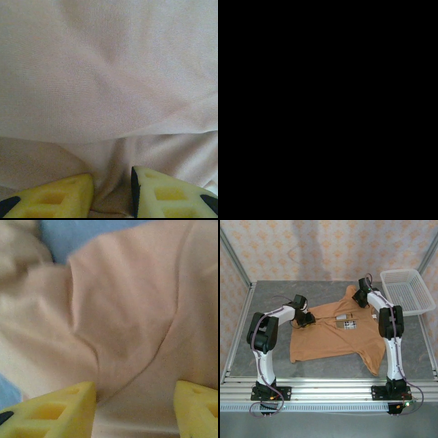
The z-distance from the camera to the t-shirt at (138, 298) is 4 in.
